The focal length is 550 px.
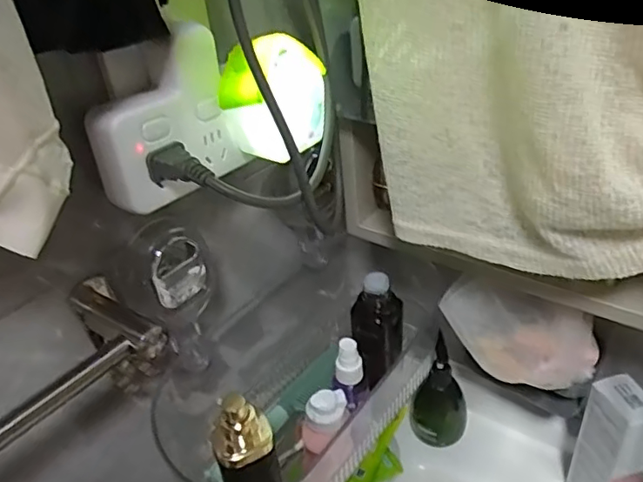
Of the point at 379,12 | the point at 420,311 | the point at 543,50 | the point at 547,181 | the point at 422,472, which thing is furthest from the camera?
the point at 422,472

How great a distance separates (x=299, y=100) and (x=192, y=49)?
0.077 m

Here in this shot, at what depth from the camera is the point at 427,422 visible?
26.20 inches

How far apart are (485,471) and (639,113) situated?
1.815ft

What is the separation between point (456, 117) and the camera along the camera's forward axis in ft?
1.269

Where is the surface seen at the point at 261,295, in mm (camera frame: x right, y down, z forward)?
(-56, 52, 529)

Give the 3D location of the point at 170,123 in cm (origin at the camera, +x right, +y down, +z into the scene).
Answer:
(-9.5, -7.4, 35.7)

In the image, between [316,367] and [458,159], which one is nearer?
[458,159]

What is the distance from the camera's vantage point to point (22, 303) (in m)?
0.362

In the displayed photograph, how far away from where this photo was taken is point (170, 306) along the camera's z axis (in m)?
0.409

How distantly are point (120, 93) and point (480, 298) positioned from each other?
0.367m

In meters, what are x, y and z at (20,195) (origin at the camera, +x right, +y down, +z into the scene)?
(-0.117, -0.018, 0.224)

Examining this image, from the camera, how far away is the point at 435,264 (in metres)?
0.562

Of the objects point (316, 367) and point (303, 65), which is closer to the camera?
point (303, 65)

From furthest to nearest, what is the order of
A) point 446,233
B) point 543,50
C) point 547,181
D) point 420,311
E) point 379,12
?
point 420,311, point 446,233, point 379,12, point 547,181, point 543,50

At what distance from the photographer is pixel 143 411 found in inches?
17.55

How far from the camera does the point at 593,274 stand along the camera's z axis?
0.368 meters

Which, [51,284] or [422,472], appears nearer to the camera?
[51,284]

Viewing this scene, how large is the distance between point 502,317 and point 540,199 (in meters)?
0.209

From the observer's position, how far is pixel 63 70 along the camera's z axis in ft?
1.046

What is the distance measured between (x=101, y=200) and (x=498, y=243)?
11.12 inches

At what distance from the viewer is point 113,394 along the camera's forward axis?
1.401 feet

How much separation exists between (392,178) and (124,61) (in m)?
0.210
